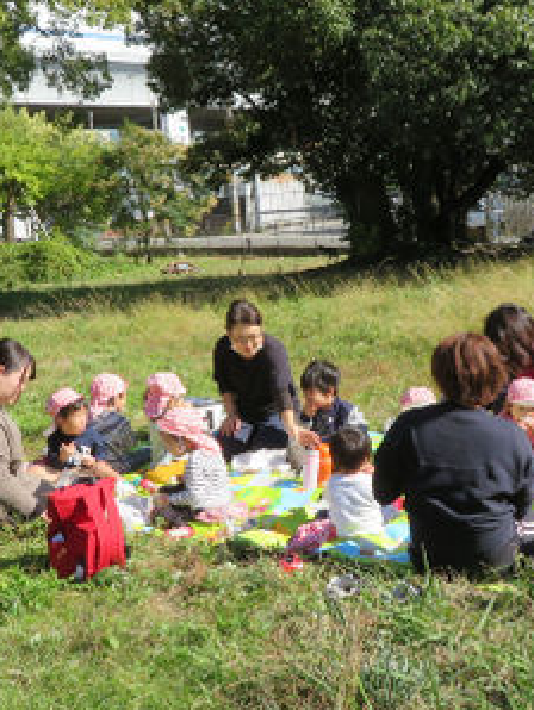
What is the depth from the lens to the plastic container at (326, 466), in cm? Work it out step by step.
Edges: (325, 442), (324, 485)
Actual span across the line of sight ~ 27.4 cm
Apparent span = sqrt((325 - 324)**2 + (485 - 442)**2) = 43 px
Focal length ~ 990 px
Distance from the camera = focal length * actual span / apparent span = 990 * 27.4 / 43 = 630.8 cm
